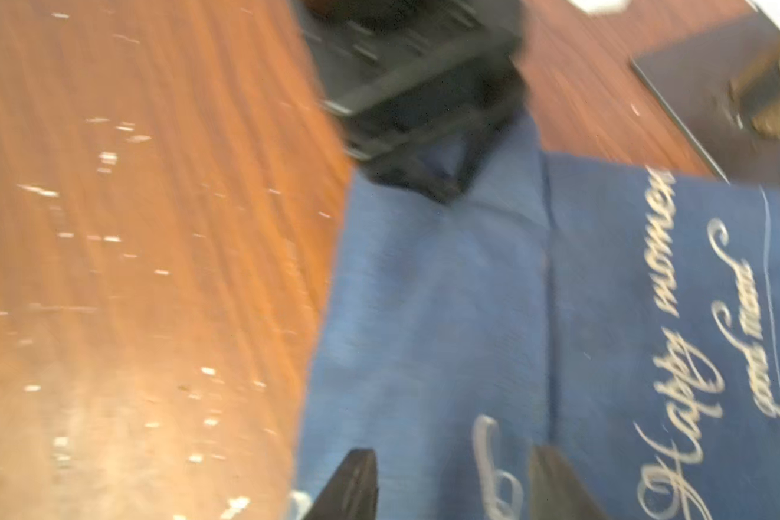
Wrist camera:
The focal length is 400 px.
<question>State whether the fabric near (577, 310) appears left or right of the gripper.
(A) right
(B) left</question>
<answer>(A)</answer>
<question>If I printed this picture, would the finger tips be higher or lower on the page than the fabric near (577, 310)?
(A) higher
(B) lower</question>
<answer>(B)</answer>
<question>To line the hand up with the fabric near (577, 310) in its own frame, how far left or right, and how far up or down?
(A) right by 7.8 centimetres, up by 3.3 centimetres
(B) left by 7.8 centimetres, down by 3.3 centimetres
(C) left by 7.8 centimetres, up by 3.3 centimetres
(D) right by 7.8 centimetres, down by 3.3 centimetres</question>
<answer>(D)</answer>
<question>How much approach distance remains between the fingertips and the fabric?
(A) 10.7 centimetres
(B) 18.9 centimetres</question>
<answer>(A)</answer>
